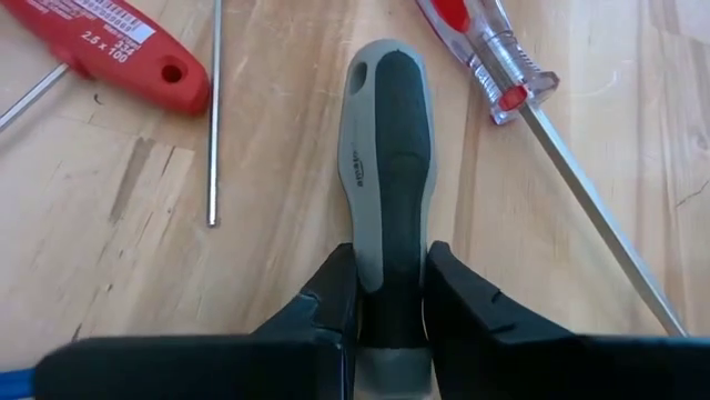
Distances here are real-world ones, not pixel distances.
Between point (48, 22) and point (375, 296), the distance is 11.9 centimeters.
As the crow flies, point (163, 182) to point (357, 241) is 6.1 centimeters.
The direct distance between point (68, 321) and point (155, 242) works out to 2.8 centimeters.
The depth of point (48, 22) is 10.1 centimeters.
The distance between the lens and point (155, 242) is 10.1 centimeters.
